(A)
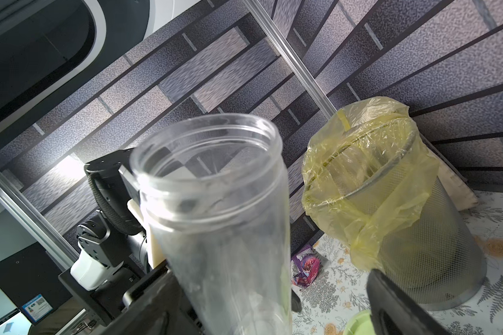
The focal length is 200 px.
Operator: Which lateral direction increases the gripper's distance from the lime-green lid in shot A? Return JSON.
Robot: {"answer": "left"}
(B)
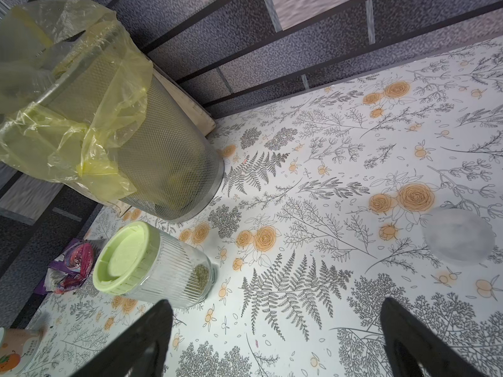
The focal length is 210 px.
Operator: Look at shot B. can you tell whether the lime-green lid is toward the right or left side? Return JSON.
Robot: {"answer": "left"}
